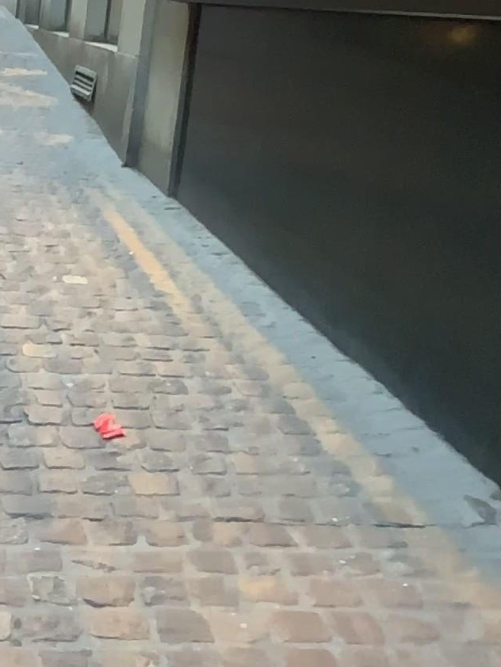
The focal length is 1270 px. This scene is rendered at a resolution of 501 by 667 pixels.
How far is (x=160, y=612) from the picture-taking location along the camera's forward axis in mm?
2234

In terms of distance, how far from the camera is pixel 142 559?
7.88ft

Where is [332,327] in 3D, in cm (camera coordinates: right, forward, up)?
(24, 370, 2)

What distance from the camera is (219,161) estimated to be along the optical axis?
15.4 ft

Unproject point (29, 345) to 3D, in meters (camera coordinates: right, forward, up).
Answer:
(-0.58, 3.34, -0.03)

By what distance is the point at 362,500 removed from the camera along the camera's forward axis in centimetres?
280

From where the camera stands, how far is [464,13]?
301 cm

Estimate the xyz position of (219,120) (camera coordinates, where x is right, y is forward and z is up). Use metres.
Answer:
(-0.11, 4.71, 0.80)

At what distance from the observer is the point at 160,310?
3.82 m

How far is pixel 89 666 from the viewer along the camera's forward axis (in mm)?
2046

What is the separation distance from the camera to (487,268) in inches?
116

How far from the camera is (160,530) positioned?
2522 millimetres
